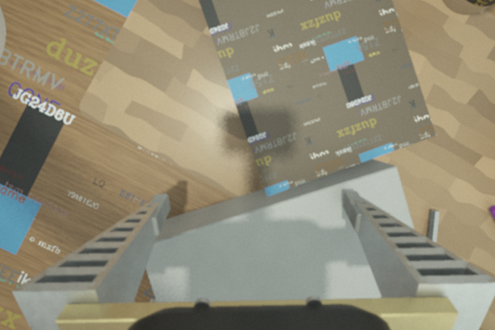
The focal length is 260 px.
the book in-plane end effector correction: 3.4 centimeters to the right, 8.2 centimeters up.
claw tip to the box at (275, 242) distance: 2.9 centimeters.
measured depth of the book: 17.1 centimeters.
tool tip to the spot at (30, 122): 17.4 centimeters.
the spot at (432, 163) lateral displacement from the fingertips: 13.6 centimeters to the right.
